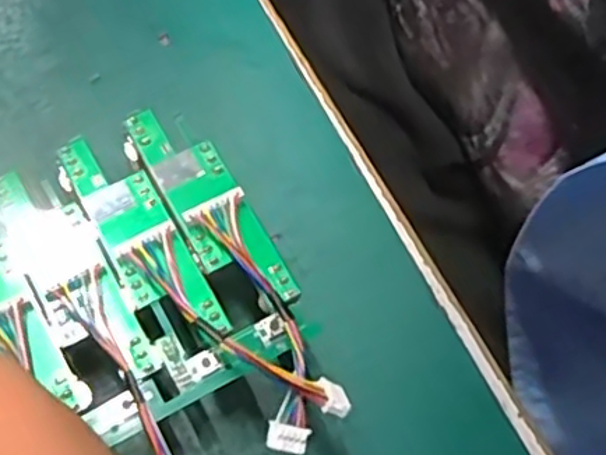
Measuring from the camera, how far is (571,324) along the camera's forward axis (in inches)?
13.39

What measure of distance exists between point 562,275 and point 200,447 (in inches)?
6.02

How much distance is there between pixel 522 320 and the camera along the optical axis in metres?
0.354

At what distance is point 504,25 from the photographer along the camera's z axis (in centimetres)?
31.9

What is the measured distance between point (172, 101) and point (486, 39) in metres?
0.129

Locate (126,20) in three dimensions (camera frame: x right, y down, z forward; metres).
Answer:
(-0.076, -0.089, 0.326)

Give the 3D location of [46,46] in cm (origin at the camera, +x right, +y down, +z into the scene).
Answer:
(-10.8, -7.6, 31.6)

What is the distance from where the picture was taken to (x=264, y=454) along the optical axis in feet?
0.891

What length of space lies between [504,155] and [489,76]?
0.033 metres

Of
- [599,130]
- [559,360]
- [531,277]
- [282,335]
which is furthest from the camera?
[559,360]

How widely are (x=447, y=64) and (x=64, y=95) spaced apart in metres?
0.160

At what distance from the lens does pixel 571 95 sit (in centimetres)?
30.3

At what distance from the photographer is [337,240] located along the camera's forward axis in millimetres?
306

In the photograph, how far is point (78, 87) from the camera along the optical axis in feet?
1.021

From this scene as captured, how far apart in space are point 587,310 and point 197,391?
6.73 inches

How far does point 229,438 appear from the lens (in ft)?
0.889

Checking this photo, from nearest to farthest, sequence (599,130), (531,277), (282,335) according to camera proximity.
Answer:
(282,335)
(599,130)
(531,277)

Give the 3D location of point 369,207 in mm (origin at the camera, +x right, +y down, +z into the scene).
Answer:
(26, -8, 312)

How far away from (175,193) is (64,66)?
9.7 cm

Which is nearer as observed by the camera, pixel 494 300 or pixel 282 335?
pixel 282 335

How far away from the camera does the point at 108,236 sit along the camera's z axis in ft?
0.809

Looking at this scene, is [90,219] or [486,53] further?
[486,53]
